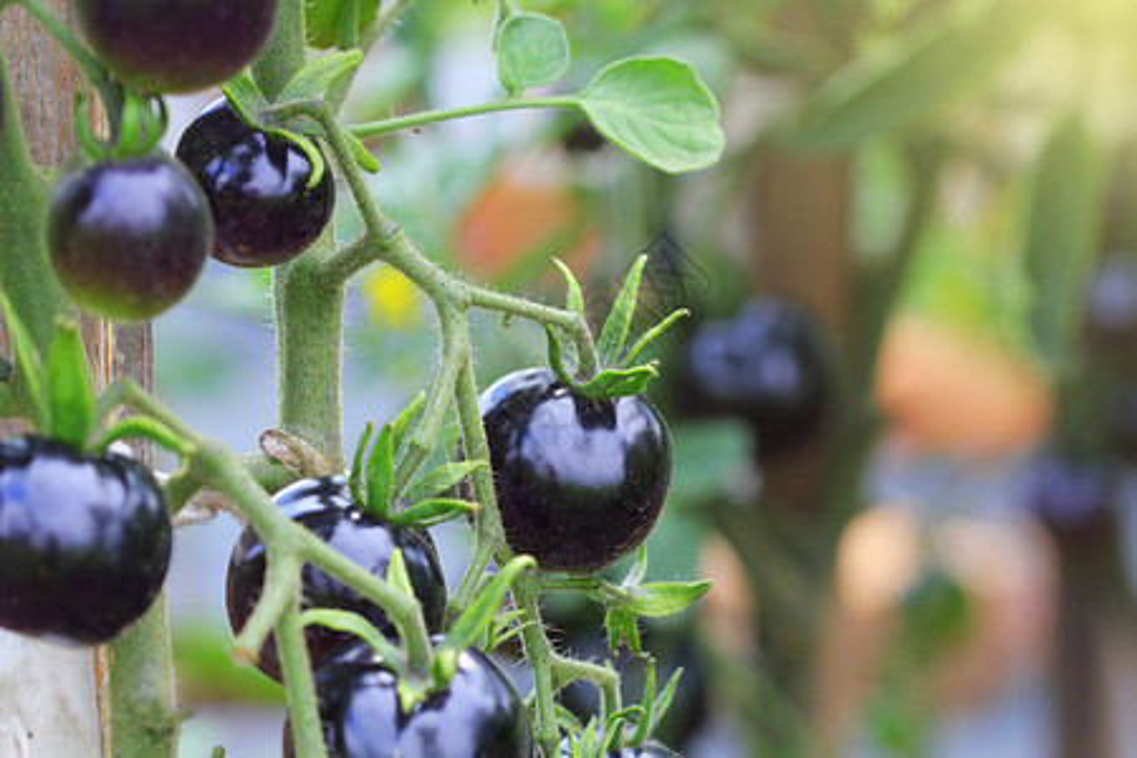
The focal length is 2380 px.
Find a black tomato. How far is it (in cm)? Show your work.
Pixel: (324, 589)
Opposite edges: (228, 577), (435, 554)
Span in pixels = sqrt((435 - 228)**2 + (577 - 554)**2) = 208 px
Physical span ~ 4.0 cm
Distance from the camera = focal length * physical span / span in pixels = 2380 * 4.0 / 208 = 45.8 cm
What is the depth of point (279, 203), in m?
0.468
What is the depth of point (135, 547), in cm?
42.3
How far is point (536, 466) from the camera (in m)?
0.481
